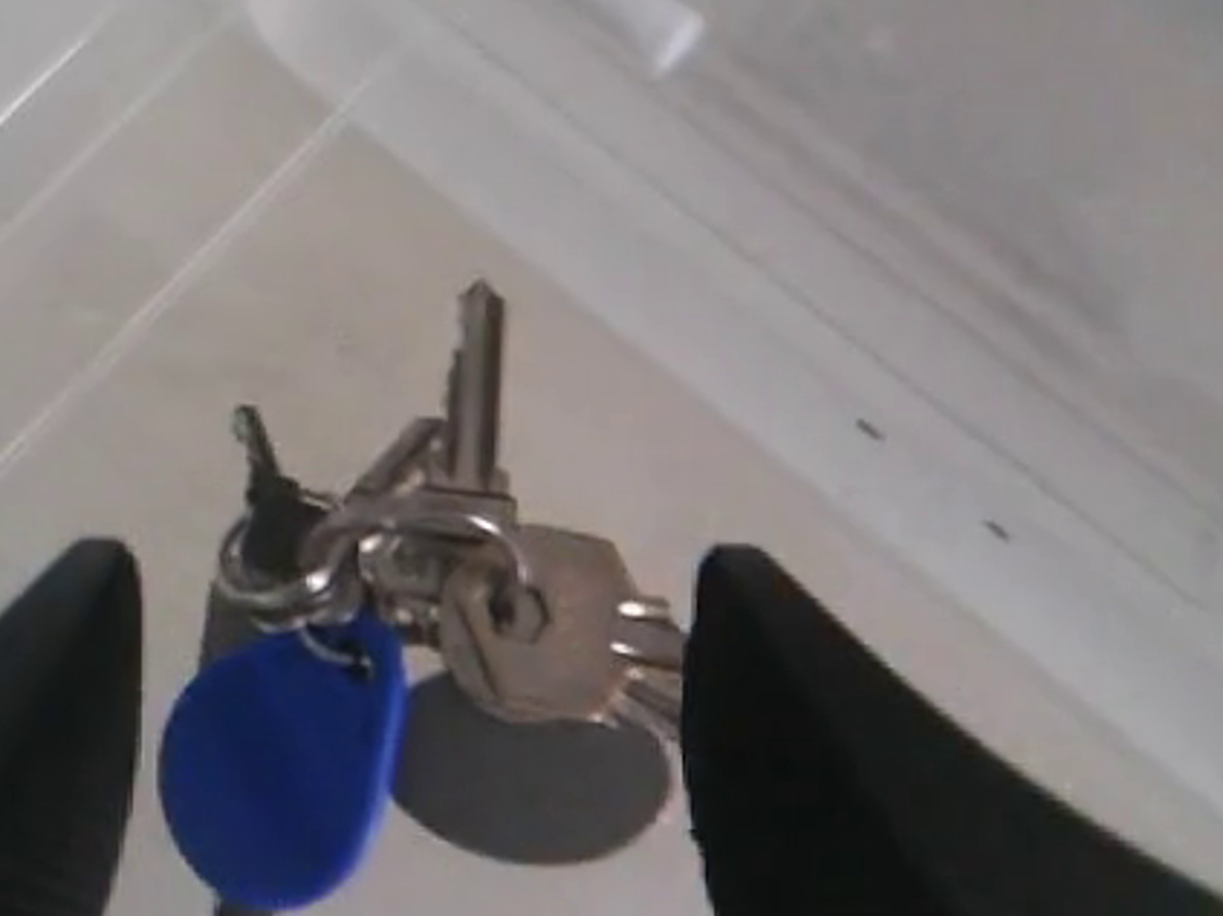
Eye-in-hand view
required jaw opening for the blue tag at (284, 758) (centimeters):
2.9
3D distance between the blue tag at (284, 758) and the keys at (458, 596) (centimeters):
2.9
